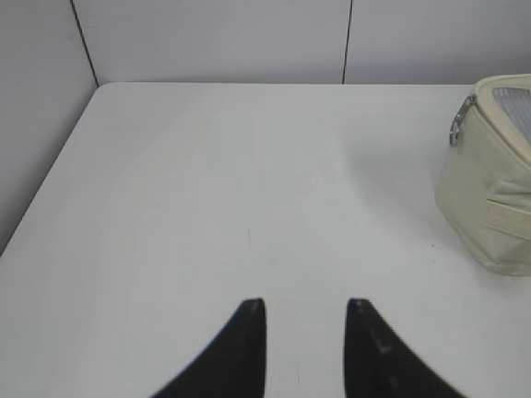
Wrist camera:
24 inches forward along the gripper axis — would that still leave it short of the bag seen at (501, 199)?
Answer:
no
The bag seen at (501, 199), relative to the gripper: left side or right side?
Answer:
right
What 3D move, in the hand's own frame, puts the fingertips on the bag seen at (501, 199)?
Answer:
right by 7.1 inches, down by 2.5 inches, forward by 11.1 inches
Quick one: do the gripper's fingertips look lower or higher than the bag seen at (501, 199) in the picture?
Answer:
lower
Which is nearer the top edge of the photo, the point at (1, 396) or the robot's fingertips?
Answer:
the robot's fingertips
